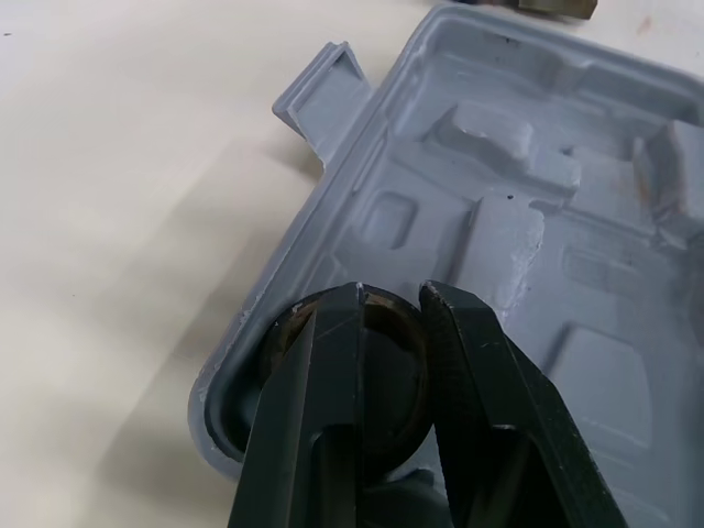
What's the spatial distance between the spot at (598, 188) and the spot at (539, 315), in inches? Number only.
2.4

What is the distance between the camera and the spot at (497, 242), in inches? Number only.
4.8

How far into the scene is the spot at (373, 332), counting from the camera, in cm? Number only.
10.5

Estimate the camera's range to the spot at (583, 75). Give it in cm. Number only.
17.9

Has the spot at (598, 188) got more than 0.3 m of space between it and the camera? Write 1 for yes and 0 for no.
0

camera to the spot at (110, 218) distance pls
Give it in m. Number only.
0.127

